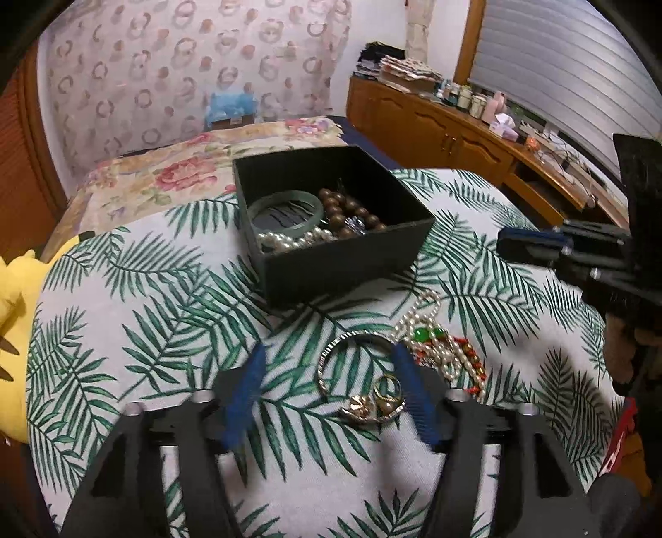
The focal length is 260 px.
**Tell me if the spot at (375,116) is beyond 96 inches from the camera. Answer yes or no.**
no

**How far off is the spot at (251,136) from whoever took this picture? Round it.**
40 inches

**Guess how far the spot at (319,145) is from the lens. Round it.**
40 inches

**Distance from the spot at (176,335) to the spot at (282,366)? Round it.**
3 inches

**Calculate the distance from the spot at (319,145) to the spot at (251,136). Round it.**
13 inches

